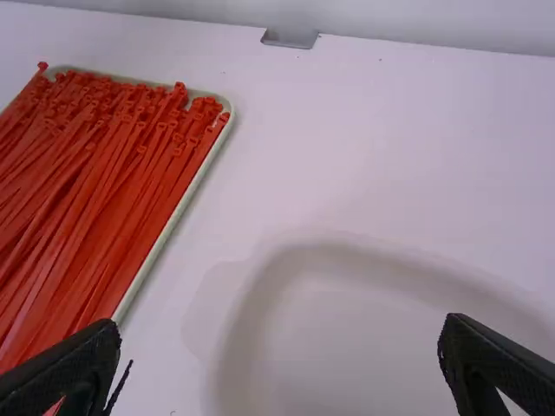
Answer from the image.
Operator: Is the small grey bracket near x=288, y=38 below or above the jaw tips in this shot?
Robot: above
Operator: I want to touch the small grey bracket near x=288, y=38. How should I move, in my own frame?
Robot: 0.009 m right; 0.083 m up; 0.385 m forward
